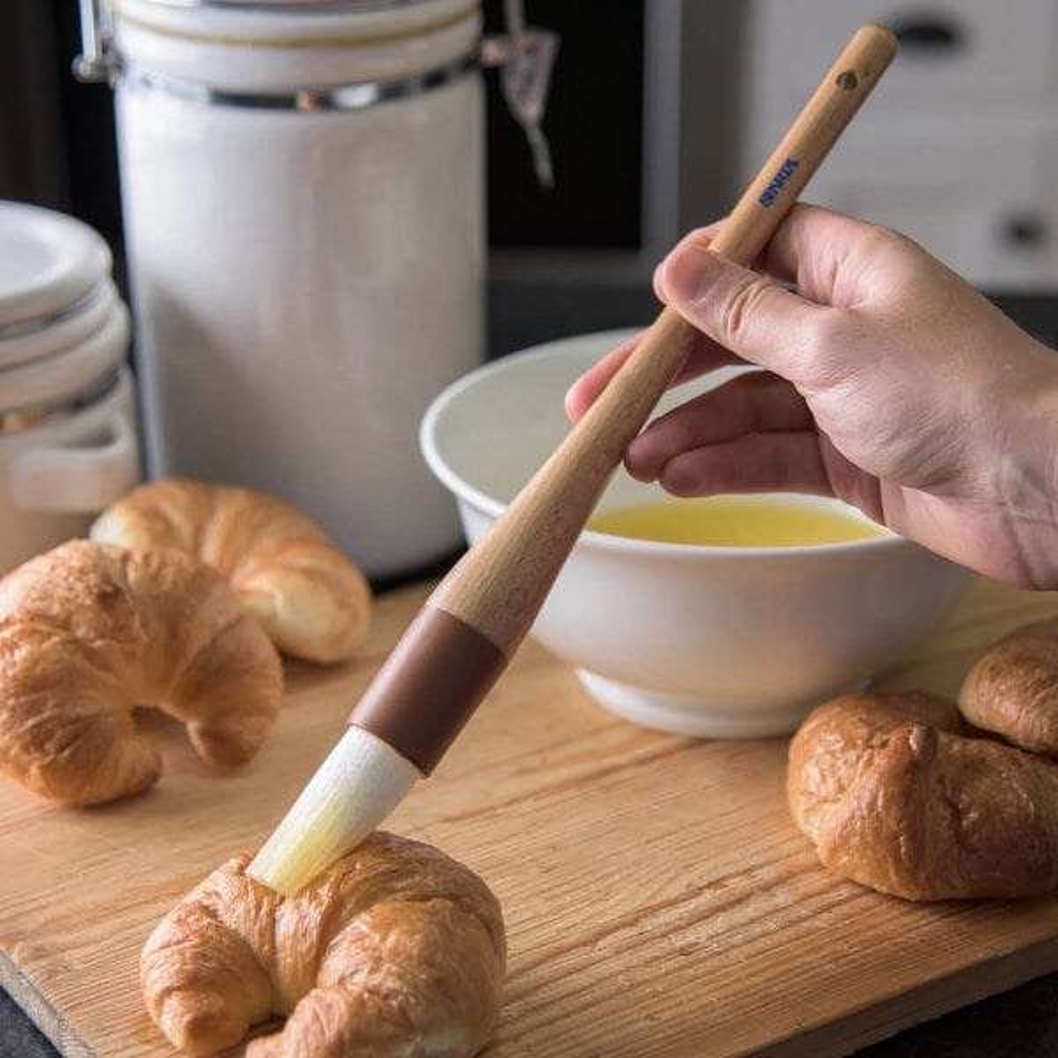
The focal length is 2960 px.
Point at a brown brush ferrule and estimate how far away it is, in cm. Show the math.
Pixel: (429, 686)
Opposite edges: (388, 745), (471, 626)
Apparent size = √((471 − 388)² + (745 − 626)²) = 145 px
Real size ≈ 3.9 cm
Distance = focal length × real size / apparent size = 2960 × 3.9 / 145 = 79.6 cm
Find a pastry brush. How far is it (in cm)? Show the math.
Pixel: (529, 533)
Opposite edges: (283, 893), (889, 32)
Apparent size = √((889 − 283)² + (893 − 32)²) = 1053 px
Real size ≈ 28.6 cm
Distance = focal length × real size / apparent size = 2960 × 28.6 / 1053 = 80.4 cm
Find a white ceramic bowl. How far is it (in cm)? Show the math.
Pixel: (670, 591)
Opposite edges: (422, 427), (861, 681)
Apparent size = √((861 − 422)² + (681 − 427)²) = 507 px
Real size ≈ 16.1 cm
Distance = focal length × real size / apparent size = 2960 × 16.1 / 507 = 94.0 cm
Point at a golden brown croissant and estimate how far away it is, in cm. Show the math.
Pixel: (334, 958)
Opposite edges: (143, 972), (503, 947)
Apparent size = √((503 − 143)² + (972 − 947)²) = 361 px
Real size ≈ 9.7 cm
Distance = focal length × real size / apparent size = 2960 × 9.7 / 361 = 79.5 cm
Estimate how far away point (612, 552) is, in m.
0.915
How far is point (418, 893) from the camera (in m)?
0.806
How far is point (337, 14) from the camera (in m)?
1.002
